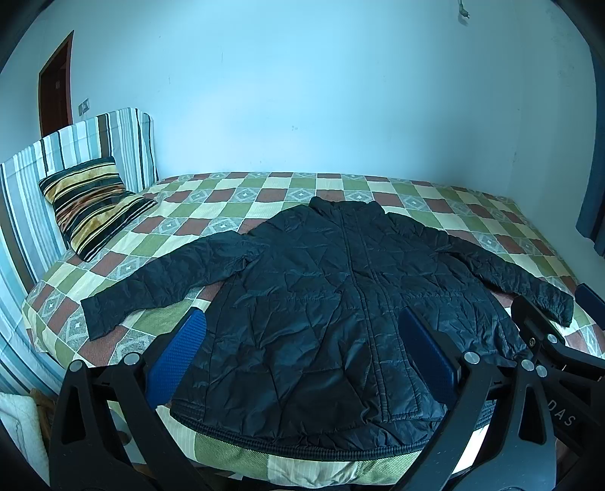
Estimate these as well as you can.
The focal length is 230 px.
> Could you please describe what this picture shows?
A dark quilted jacket is spread out on a bed with a patterned cover, with a striped cushion to the left and gripper jaws in the foreground.
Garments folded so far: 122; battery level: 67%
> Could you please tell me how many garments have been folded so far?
So far, 122 garments have been folded.
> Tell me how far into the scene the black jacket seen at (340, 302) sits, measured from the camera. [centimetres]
36.3 centimeters or so.
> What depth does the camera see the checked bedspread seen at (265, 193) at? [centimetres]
It's about 82.5 centimeters away.
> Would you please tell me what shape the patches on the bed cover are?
The patches are roughly square.
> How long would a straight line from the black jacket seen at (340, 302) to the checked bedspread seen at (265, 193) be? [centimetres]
57.7 centimeters
